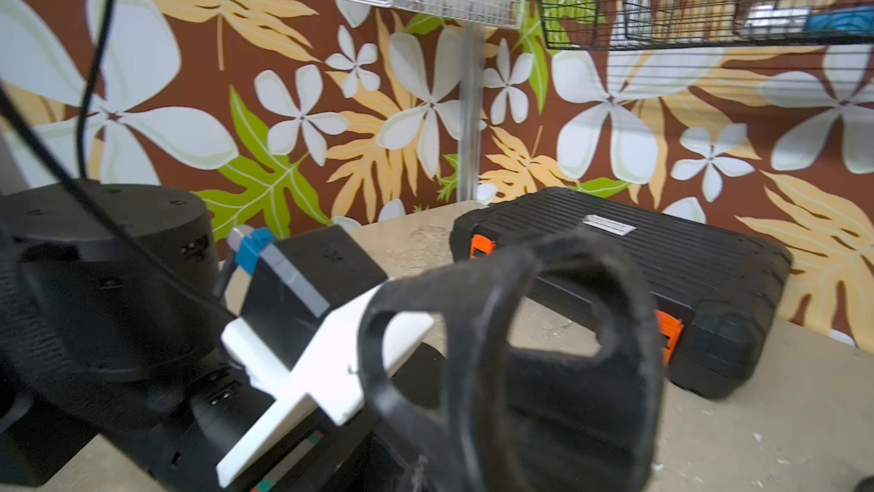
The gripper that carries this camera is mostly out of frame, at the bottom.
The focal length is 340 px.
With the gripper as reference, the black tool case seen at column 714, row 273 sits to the right.
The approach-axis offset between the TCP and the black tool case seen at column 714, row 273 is 26.6 centimetres.
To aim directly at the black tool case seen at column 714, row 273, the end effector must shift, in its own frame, down.
